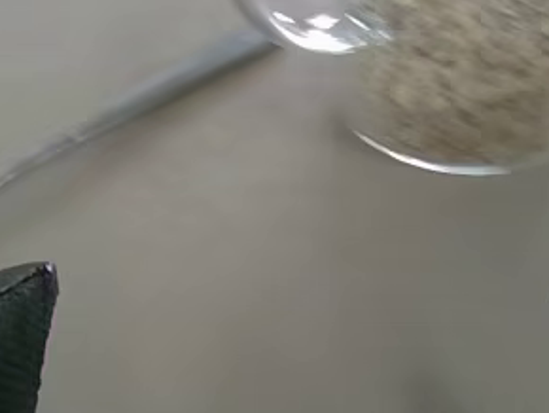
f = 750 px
What's the 3D distance the surface at (x=548, y=36) to the surface at (x=91, y=169) in mm? Close to 114 millimetres.
What's the distance to the surface at (x=548, y=36) from the camera position in mm? That's 172 millimetres.
Is the surface at (x=125, y=112) further away from the camera than the surface at (x=472, y=114)? Yes
